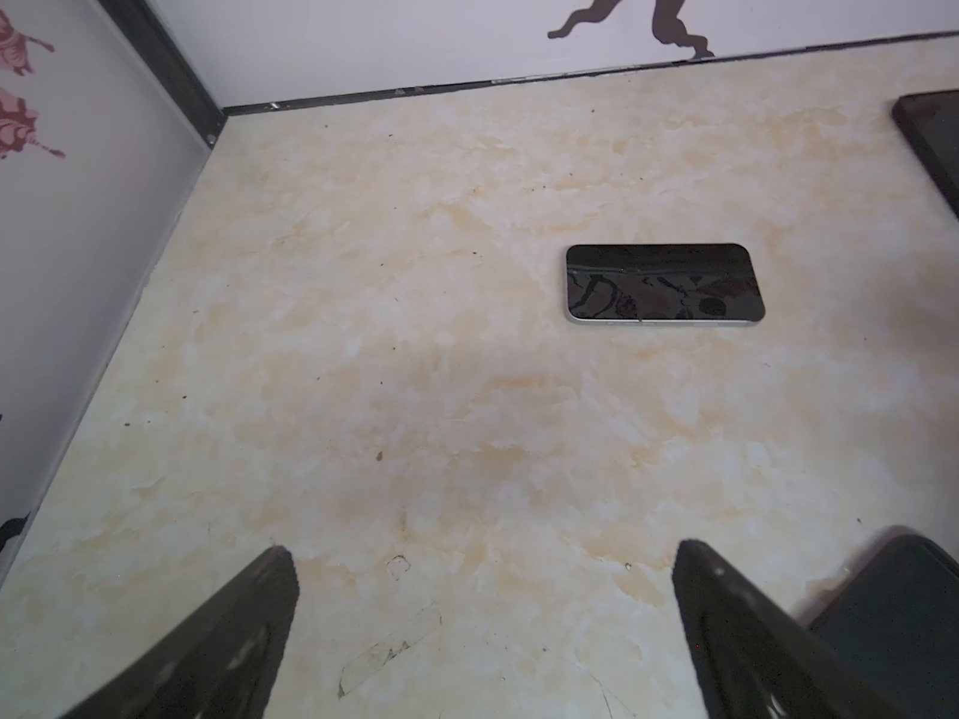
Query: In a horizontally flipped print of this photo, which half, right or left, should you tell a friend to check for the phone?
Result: Left.
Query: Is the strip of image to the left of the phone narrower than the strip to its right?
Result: No.
